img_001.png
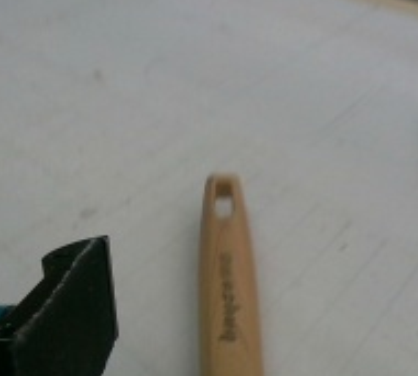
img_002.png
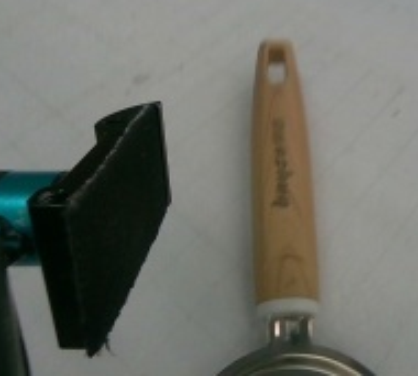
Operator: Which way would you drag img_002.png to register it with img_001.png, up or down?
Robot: Down
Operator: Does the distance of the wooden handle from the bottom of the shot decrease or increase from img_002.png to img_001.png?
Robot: Decrease
